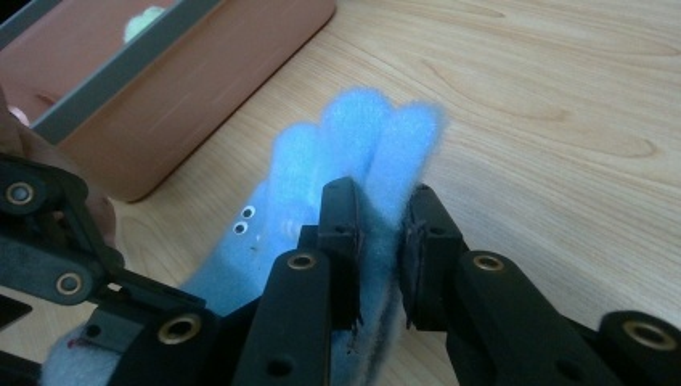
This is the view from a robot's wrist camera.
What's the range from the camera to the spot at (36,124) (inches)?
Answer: about 7.4 in
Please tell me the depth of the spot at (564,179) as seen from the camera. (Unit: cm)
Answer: about 17.2 cm
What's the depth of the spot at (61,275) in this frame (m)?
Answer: about 0.075 m
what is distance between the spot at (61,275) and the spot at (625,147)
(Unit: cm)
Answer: about 22.6 cm
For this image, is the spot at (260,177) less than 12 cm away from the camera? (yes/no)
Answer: no
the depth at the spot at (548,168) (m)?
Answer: about 0.177 m
